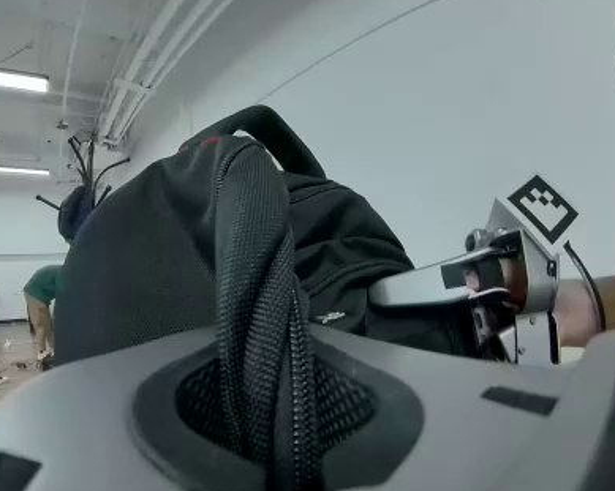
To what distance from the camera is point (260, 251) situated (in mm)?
94

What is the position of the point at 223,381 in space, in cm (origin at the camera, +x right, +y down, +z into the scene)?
(-2.6, 4.7, 7.5)

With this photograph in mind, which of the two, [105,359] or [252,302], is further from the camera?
[252,302]

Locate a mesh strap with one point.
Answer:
(258, 278)

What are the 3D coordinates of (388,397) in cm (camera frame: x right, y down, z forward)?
(2.1, 3.9, 5.8)

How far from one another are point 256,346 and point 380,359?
0.134 feet

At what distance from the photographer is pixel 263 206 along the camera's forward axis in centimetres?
9.9

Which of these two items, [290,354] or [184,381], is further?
[290,354]

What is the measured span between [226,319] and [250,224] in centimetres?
3.8

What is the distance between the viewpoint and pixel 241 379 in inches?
3.08

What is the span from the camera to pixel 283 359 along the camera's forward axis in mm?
86

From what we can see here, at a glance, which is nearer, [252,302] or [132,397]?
[132,397]

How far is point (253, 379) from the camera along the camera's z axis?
7.8 cm

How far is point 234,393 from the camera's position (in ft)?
0.25

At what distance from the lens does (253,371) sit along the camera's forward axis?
7.9 centimetres

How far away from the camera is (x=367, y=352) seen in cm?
8.0

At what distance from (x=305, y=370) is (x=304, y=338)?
1.1 cm

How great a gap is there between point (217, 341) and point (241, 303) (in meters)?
0.02
